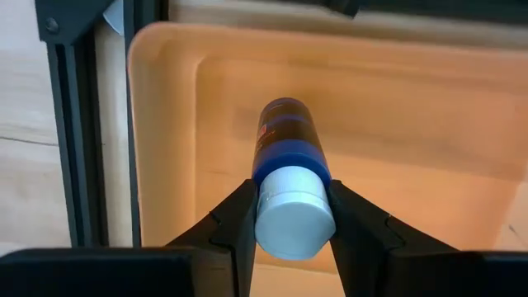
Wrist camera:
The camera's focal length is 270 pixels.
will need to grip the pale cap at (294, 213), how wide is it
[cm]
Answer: 2.2
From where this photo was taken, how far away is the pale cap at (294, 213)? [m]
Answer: 0.081
